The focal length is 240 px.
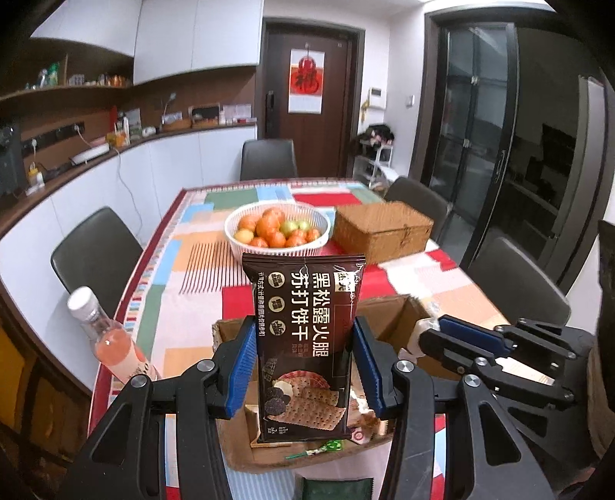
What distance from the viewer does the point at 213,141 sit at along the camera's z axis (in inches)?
62.05

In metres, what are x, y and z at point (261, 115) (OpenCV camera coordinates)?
(-0.393, -1.303, 1.803)

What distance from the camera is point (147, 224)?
150.3 cm

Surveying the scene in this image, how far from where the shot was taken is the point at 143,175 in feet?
4.549

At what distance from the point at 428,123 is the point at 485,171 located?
2.177ft

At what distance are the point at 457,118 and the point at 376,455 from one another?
194.5cm

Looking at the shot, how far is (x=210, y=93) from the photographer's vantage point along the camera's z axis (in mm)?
1532

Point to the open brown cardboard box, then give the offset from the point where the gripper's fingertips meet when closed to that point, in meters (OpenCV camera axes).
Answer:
[388,312], offset (0.104, 0.028, 0.147)

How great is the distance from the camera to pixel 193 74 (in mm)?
1328

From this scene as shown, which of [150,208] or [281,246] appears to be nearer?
[281,246]

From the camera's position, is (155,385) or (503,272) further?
(503,272)

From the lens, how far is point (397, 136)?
1.863 meters

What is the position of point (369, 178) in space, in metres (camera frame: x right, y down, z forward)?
(0.611, -0.787, 2.077)

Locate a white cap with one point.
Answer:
[82, 302]

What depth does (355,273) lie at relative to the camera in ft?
0.351

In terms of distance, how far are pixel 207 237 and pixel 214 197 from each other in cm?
33.4

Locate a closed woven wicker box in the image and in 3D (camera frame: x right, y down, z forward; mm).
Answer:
[382,230], at (178, -71, 523)

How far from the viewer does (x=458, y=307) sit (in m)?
0.456

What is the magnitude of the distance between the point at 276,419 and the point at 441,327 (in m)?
0.117

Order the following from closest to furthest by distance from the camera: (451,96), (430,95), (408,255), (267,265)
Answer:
(267,265) → (408,255) → (451,96) → (430,95)
